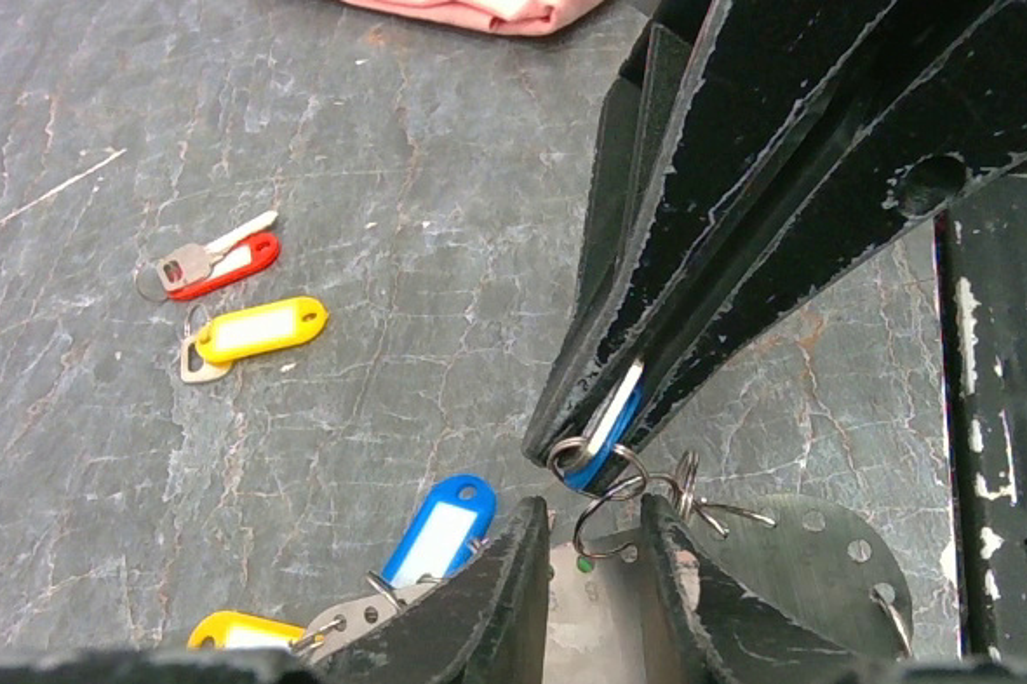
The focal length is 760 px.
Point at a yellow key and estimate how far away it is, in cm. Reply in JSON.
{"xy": [251, 331], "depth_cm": 27.6}
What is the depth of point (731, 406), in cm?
23.8
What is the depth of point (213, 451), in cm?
25.7
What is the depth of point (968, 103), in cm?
8.9
